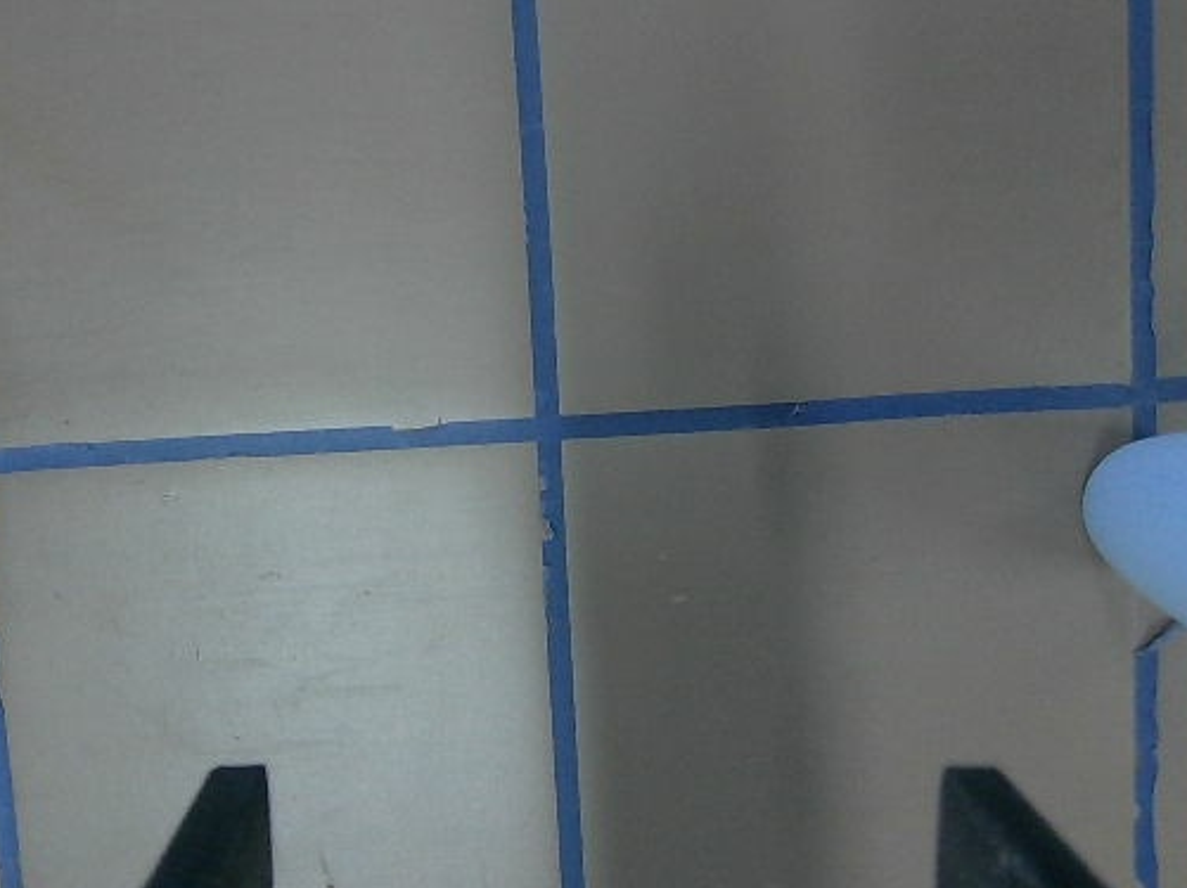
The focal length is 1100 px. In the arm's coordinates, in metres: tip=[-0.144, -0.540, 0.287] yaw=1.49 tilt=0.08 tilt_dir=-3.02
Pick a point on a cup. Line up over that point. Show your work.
Cup: pixel (1176, 500)
Going straight down, the gripper lands at: (559, 513)
Error right in the image ≈ 0.208 m
Error up in the image ≈ 0.011 m
Image right, in the arm's axes = (cos(yaw), sin(yaw)) = (cos(1.49), sin(1.49)) = (0.081, 0.997)
Image up, in the arm's axes = (-sin(yaw), cos(yaw)) = (-0.997, 0.081)
Move = error right * image right + error up * image up = 0.208 * (0.081, 0.997) + 0.011 * (-0.997, 0.081) = (0.006, 0.208) m
Target = tip + move = (-0.144, -0.540) + (0.006, 0.208) = (-0.138, -0.332) m
Length of the move = sqrt(0.006^2 + 0.208^2) = 0.208 m
Lined up already (within 0.02 m)? 0.208 >= 0.02, so no
